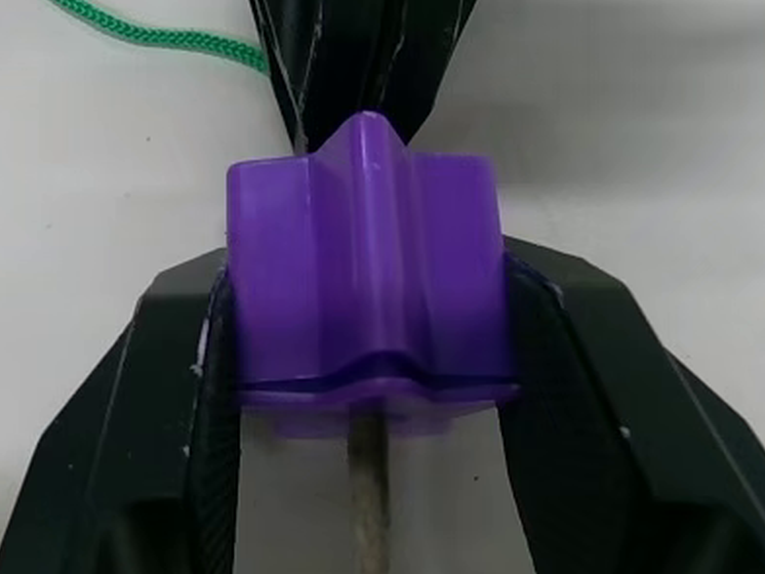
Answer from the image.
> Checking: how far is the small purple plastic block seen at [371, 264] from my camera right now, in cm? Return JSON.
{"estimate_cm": 7.7}
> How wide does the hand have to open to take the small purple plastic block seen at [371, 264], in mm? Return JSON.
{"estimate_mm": 30}
